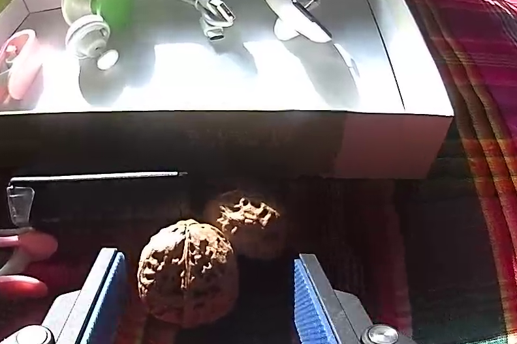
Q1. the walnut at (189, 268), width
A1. 2.8 cm

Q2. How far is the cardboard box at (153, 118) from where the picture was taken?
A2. 12.9 cm

